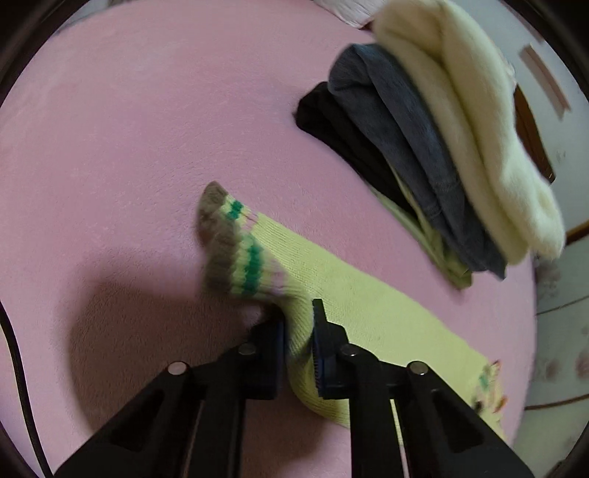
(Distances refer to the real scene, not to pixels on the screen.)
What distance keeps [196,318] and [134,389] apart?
0.047m

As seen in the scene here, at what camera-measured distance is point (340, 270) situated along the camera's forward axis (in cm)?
12.5

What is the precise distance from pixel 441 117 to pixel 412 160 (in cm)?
4.1

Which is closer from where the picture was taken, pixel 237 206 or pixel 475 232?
pixel 237 206

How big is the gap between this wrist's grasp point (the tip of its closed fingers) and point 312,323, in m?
0.036

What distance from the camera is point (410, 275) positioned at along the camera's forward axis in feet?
0.490

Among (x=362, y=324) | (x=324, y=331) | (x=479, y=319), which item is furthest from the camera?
(x=479, y=319)

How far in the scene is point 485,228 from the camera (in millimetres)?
132

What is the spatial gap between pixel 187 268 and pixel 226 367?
0.047m

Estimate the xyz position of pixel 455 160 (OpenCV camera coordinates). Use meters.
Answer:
(0.108, -0.058, 0.113)

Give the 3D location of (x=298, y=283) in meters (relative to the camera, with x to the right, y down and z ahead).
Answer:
(0.003, 0.016, 0.105)

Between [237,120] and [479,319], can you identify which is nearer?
[237,120]

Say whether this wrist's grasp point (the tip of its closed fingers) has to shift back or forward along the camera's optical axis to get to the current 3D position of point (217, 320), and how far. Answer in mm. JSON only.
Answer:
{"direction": "back", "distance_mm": 39}

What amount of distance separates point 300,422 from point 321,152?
168 millimetres

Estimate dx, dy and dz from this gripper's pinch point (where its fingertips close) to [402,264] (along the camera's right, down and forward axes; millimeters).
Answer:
(79, -23, 18)

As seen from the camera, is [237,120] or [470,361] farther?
[470,361]

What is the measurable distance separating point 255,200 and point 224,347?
7.3cm

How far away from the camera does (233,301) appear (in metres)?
0.097

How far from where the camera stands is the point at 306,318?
0.095 m

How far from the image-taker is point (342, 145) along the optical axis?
5.97 inches

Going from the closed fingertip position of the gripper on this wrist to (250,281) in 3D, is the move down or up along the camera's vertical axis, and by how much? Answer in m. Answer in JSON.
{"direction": "up", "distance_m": 0.021}

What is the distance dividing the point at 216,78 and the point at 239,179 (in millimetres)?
103

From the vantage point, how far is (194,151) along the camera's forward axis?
10.7 cm

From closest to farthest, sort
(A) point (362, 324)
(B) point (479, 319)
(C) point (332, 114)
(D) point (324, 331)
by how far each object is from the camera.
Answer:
(D) point (324, 331) < (A) point (362, 324) < (C) point (332, 114) < (B) point (479, 319)

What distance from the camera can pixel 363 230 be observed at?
14.1 centimetres

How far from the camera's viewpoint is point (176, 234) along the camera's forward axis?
9.2 centimetres

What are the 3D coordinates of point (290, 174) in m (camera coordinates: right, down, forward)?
(-0.001, -0.044, 0.129)
